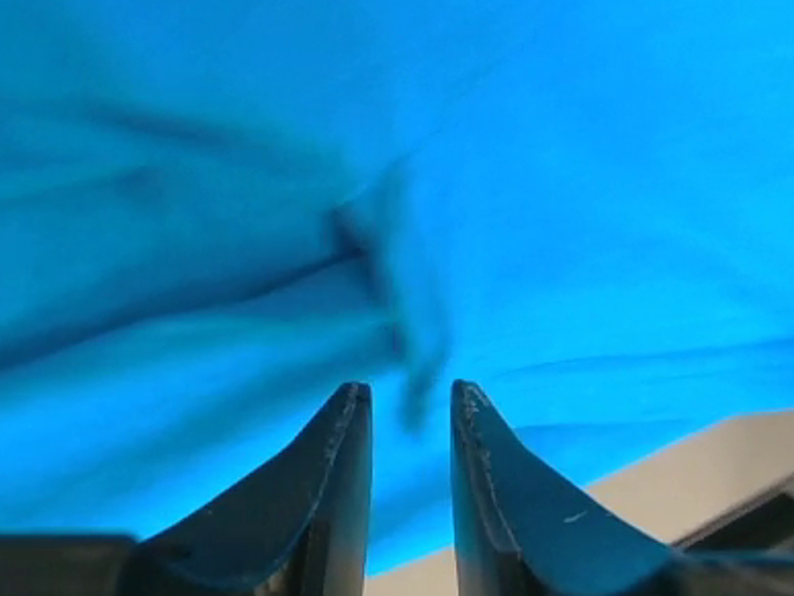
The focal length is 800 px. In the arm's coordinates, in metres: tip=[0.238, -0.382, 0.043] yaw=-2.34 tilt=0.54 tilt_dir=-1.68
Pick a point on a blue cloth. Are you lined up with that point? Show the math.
Blue cloth: at (158, 123)
Where the gripper would land: (364, 341)
Error right in the picture ~ -0.033 m
Error up in the picture ~ 0.053 m
Picture right, in the arm's axes = (cos(yaw), sin(yaw)) = (cos(-2.34), sin(-2.34)) = (-0.696, -0.718)
Picture up, in the arm's axes = (-sin(yaw), cos(yaw)) = (0.718, -0.696)
Move = error right * picture right + error up * picture up = -0.033 * (-0.696, -0.718) + 0.053 * (0.718, -0.696) = (0.061, -0.013) m
Target = tip + move = (0.238, -0.382) + (0.061, -0.013) = (0.299, -0.395) m
Length of the move = sqrt(0.061**2 + (-0.013)**2) = 0.062 m
Lined up (within 0.02 m)? 0.062 >= 0.02, so no
